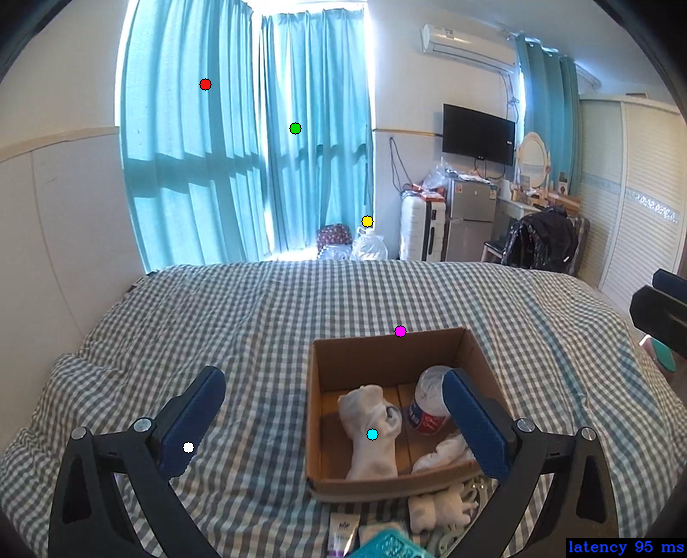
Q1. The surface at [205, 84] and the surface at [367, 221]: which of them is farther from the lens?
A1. surface at [367, 221]

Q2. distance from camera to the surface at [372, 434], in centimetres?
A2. 27.1

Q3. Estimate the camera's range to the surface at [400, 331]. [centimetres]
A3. 48.0

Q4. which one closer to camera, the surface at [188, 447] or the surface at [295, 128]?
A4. surface at [188, 447]

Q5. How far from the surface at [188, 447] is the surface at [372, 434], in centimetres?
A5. 25.0

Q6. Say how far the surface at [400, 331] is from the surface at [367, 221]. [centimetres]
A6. 196.9

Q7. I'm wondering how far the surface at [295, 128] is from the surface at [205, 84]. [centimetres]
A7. 110.4

